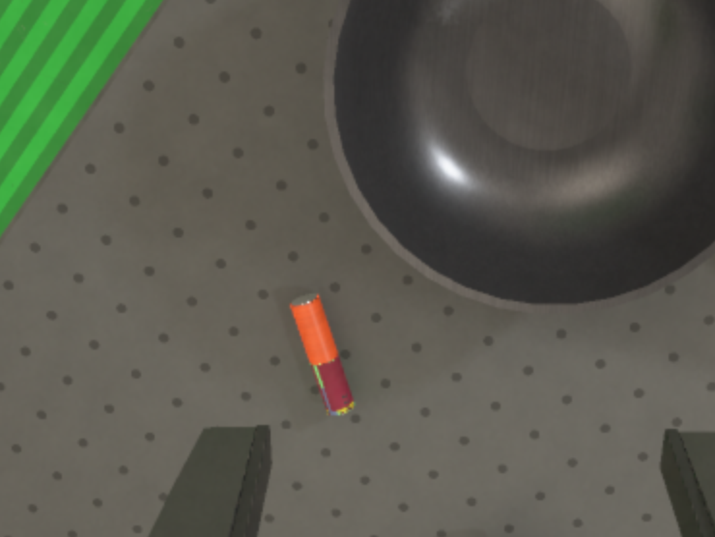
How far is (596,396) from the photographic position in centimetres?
38.4

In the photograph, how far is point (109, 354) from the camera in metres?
0.398

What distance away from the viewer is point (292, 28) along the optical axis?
35.1 cm

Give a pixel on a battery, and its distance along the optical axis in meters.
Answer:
(321, 354), 0.378 meters

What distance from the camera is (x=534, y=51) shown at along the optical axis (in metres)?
0.342

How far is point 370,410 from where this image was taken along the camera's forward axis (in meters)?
0.395

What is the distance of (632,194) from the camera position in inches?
13.58
